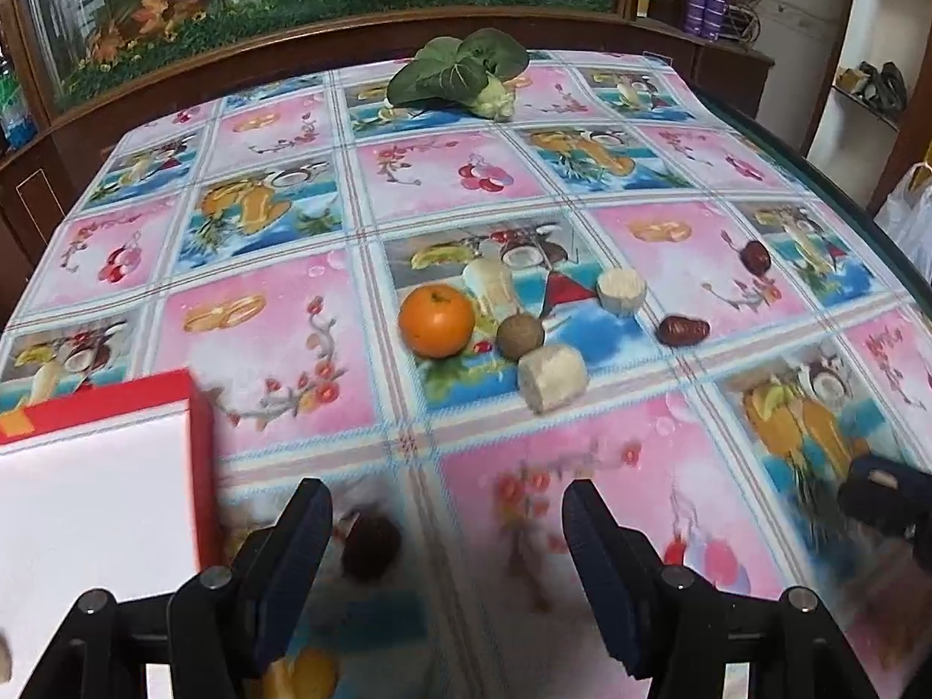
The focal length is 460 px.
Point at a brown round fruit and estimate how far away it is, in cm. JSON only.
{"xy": [519, 336], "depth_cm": 20.3}
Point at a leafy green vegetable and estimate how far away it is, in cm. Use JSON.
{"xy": [460, 72], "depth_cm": 36.4}
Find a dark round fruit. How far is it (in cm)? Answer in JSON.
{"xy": [371, 545], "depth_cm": 16.3}
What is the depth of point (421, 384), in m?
0.210
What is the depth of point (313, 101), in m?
0.424
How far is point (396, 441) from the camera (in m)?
0.192
